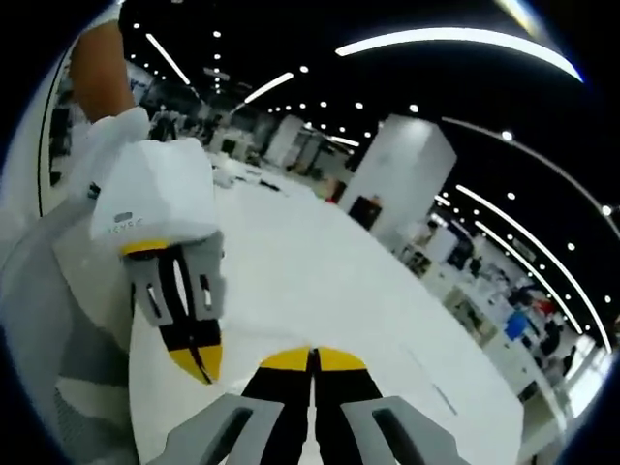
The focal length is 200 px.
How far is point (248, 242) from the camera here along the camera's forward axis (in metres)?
0.550

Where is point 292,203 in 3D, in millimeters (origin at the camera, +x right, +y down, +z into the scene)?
(-105, -237, 1126)

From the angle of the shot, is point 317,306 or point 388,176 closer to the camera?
point 317,306

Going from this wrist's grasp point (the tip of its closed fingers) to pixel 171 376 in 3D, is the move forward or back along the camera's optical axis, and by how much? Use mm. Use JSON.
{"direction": "forward", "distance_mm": 46}

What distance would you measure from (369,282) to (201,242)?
70.1 centimetres

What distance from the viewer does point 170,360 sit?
0.191 metres

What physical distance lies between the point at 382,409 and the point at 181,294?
13.47 inches

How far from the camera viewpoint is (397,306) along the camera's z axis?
0.685 metres

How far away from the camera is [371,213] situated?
290.2 centimetres

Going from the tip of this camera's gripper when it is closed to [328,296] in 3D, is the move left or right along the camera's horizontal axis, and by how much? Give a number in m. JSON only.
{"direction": "right", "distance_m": 0.036}

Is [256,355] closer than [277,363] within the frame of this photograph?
No

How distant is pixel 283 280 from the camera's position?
489mm

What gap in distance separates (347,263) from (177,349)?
710 mm

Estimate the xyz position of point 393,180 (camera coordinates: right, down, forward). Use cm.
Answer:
(128.1, -101.6, 287.6)

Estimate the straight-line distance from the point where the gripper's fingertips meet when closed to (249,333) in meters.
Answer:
0.230

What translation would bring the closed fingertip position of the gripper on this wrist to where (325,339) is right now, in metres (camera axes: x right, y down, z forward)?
(0.019, 0.133, 0.256)

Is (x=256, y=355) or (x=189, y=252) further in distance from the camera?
(x=256, y=355)

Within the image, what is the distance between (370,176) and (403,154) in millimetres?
692

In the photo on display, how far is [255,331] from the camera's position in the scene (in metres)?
0.317

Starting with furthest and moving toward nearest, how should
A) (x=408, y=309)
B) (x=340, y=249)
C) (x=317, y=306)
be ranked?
(x=340, y=249) > (x=408, y=309) > (x=317, y=306)

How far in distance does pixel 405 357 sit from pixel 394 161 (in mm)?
3134

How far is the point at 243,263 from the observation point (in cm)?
46.2

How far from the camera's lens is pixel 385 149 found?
2.942 m

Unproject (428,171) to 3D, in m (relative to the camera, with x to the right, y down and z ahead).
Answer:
(1.843, -1.166, 2.678)

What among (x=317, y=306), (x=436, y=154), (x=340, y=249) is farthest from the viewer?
(x=436, y=154)

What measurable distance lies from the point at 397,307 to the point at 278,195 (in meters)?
0.854

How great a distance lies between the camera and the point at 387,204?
294.5 cm
